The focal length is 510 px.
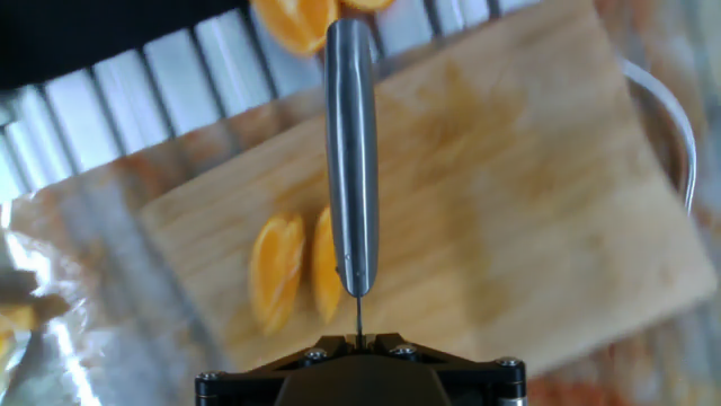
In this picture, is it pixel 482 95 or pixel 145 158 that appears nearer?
pixel 482 95

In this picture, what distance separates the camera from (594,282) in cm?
35.3

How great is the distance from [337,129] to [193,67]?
242 mm

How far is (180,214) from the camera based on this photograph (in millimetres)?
359

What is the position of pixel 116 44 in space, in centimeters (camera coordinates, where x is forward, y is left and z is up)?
(35.7, 17.4, 11.6)

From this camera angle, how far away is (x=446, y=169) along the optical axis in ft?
1.131

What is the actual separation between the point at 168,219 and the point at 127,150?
2.40 inches

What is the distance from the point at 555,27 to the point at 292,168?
0.195 m

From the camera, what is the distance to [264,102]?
360 millimetres

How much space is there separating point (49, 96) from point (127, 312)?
0.554 ft

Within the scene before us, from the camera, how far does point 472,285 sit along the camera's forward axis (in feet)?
1.174

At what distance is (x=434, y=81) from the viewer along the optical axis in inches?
13.21

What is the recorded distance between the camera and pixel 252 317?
0.370 meters

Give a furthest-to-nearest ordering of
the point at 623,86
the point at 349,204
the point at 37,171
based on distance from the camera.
the point at 37,171 → the point at 623,86 → the point at 349,204

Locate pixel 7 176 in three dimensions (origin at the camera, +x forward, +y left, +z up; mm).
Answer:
(379, 267, 25)

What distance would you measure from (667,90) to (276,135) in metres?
0.268

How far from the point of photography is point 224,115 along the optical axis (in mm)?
363

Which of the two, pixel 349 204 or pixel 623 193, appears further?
pixel 623 193

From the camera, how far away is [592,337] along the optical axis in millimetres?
360

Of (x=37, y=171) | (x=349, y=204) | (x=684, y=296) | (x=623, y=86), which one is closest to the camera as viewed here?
(x=349, y=204)

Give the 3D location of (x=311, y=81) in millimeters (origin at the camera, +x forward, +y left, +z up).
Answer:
(355, 37, 90)

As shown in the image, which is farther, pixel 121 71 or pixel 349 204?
pixel 121 71
